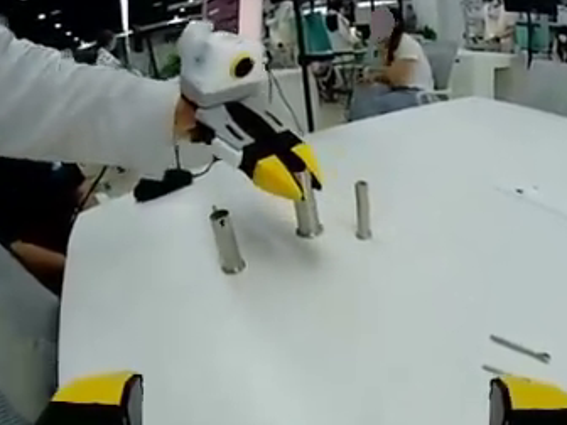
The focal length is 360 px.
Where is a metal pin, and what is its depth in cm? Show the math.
Location: (233, 263)
Edges: (214, 207), (235, 272)
Size in pixels = √((235 - 214)² + (272 - 207)²) = 68 px
Real size ≈ 6.9 cm
Distance from the camera = focal length · real size / size in pixels = 360 · 6.9 / 68 = 36.5 cm
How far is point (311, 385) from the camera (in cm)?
23.1
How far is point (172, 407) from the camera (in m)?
0.223
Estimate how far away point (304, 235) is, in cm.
40.1
